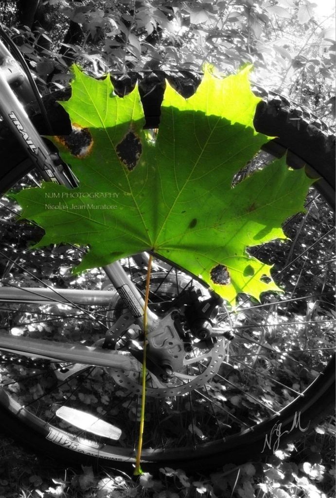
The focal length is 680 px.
**Question:** Using depth, how far is the spoke at (212, 406) from the white reflector sticker at (88, 422)? Round it.
**Answer:** I'd say 0.18 m.

**Question:** Taking 0.47 m as the threshold, is the white reflector sticker beyond it from the camera? Reply YES or NO.
**Answer:** YES

**Question:** distance camera the spoke at (212, 406)
Round it.
**Answer:** Roughly 0.94 m.

**Question:** What's the depth of the disc brake rotor at (193, 360) in this frame? Round it.
**Answer:** About 0.79 m from the camera.

**Question:** What's the distance from my viewpoint to the spot at (165, 170)? Round it.
**Answer:** Depth: 0.64 m.

